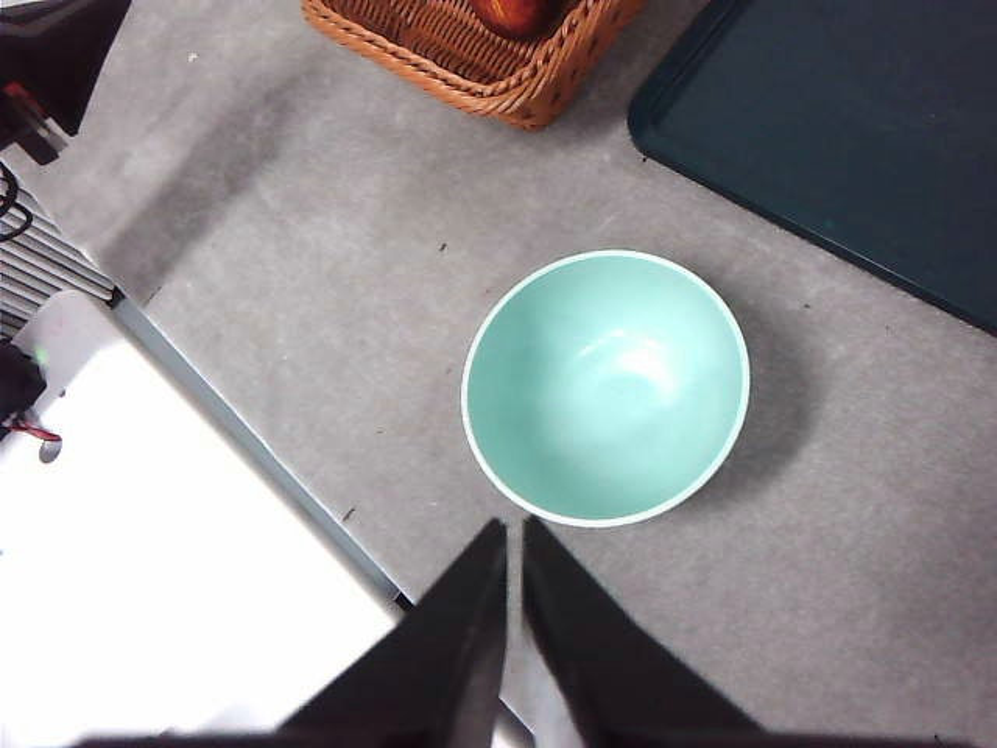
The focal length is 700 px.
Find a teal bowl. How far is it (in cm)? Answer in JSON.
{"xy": [603, 385], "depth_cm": 34.2}
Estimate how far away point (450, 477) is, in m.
0.358
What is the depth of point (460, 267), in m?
0.395
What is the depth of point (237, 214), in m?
0.466
